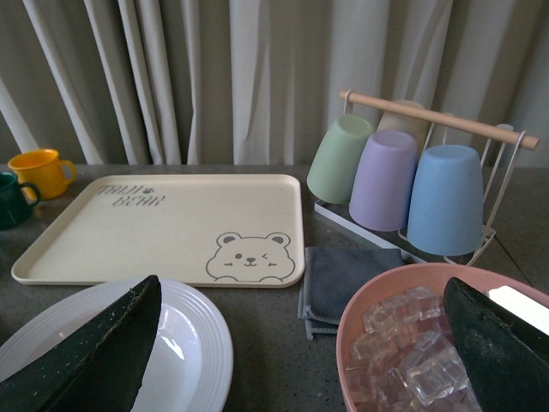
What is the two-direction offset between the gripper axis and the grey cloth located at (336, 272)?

Right 6.5 cm and down 20.0 cm

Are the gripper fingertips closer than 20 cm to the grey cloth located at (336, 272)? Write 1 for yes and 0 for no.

0

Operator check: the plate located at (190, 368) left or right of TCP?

Left

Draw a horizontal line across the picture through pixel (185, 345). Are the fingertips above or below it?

Above

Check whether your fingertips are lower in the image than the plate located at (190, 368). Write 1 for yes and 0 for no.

0

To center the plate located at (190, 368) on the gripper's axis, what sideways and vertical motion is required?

Left 8.8 cm and down 21.8 cm

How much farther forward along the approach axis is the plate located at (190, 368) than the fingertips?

12.5 cm

